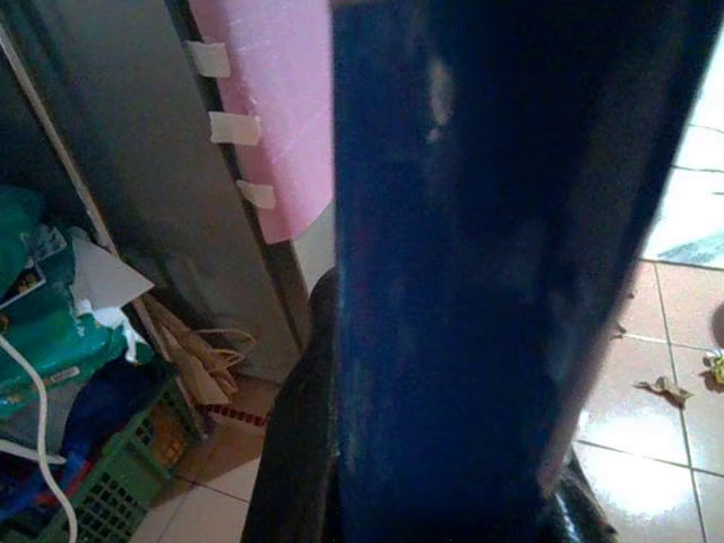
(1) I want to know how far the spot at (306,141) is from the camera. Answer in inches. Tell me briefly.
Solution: About 24.7 inches from the camera.
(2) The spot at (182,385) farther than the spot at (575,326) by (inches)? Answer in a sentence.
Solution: It's 31.0 inches deeper.
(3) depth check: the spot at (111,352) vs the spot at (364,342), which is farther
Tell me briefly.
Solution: The spot at (111,352), by depth.
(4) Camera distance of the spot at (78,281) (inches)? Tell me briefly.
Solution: Approximately 24.4 inches.
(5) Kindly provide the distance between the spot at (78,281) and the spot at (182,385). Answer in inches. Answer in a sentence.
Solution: That's roughly 11.8 inches.
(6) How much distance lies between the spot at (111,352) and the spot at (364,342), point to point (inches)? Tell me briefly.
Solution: Estimated: 22.9 inches.
